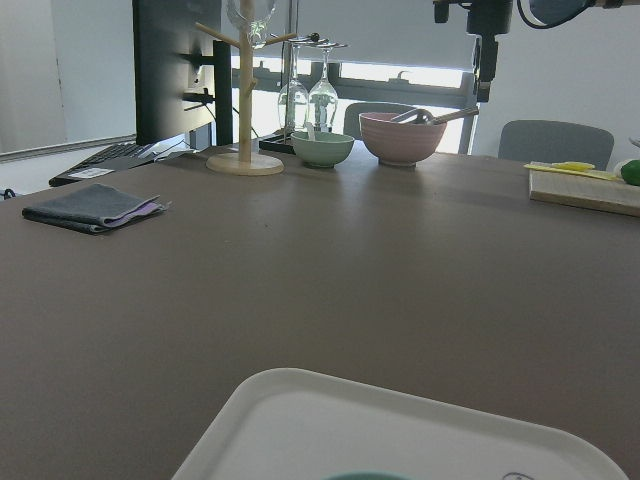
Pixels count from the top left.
**Question:** If I'm looking through this camera, how far away is point (x=251, y=280)? No need to be exact. Reply in plain English.
**Answer:** In camera coordinates, point (x=251, y=280) has a depth of 46cm.

**Question:** What's the z-distance of point (x=320, y=159) from the camera? No need to be exact. Reply in plain English.
**Answer:** Judging by eye, point (x=320, y=159) is 94cm from the camera.

**Question:** Tell me the distance from the camera to point (x=329, y=159). No need to be exact. Reply in plain English.
**Answer:** From the viewpoint of this photo, point (x=329, y=159) is 94cm away.

**Question:** How far into the scene is point (x=385, y=295), counting from the camera? No need to be exact. Reply in plain English.
**Answer:** The camera is separated from point (x=385, y=295) by 45cm.

**Question:** Distance of point (x=187, y=427) from the lens? No need to be exact. Reply in plain English.
**Answer:** The range from the camera to point (x=187, y=427) is 27cm.

